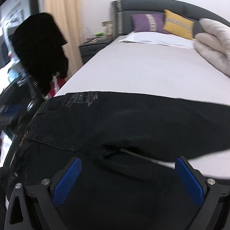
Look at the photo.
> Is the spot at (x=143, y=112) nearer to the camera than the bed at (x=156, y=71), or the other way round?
spot at (x=143, y=112)
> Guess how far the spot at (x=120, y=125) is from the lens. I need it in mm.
274
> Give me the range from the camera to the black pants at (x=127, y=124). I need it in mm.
274
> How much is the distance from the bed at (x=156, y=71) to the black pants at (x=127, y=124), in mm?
359
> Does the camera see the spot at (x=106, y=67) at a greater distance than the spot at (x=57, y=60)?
no
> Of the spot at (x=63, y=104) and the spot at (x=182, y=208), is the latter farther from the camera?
no
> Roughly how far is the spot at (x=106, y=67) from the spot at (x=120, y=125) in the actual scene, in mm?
412
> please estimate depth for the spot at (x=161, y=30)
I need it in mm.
1176
